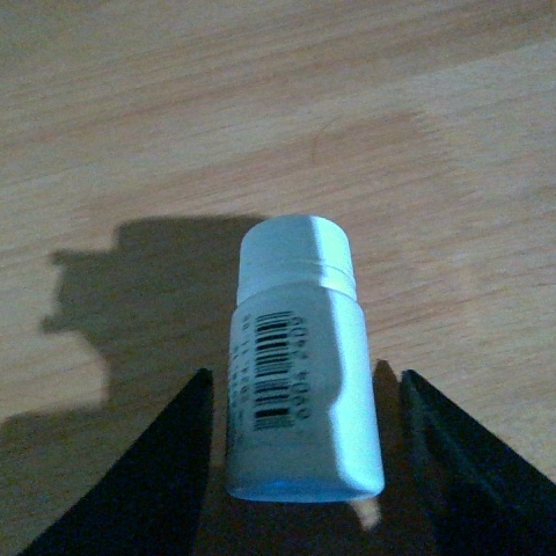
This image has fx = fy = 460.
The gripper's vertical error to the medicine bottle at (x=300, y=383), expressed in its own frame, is 12 millimetres up.
